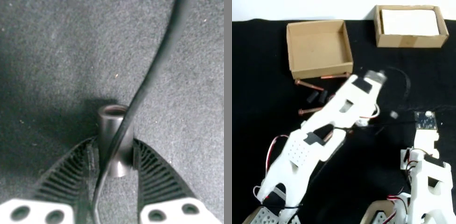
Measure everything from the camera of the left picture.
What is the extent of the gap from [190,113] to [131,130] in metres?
0.04

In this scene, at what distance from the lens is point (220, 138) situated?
12.8 cm

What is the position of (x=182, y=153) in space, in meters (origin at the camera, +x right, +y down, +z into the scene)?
(0.042, 0.025, 0.128)

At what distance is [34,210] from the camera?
0.244 feet

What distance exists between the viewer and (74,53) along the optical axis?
0.384ft

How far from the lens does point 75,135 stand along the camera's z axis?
0.405 feet

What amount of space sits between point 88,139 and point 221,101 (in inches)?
3.21

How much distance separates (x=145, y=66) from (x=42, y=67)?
0.188ft

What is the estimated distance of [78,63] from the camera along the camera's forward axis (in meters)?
0.12

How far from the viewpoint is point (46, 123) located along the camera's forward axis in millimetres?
122

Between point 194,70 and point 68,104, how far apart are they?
0.07m

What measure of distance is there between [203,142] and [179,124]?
0.02 meters

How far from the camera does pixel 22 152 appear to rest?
0.406 ft

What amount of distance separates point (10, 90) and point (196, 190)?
125 mm

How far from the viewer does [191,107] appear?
124 millimetres

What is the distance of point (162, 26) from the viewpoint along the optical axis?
117 mm

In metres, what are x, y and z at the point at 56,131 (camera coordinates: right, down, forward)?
(-0.032, 0.011, 0.123)

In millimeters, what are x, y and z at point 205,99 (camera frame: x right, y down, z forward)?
(55, -8, 124)
